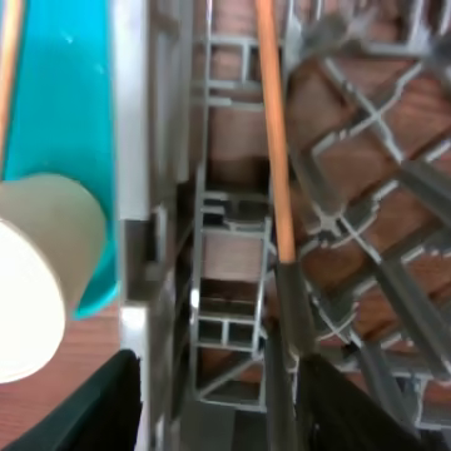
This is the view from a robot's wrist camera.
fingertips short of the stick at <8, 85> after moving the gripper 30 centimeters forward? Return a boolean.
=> false
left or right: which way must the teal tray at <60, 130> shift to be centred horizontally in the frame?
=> right
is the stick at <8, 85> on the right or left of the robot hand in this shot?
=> left
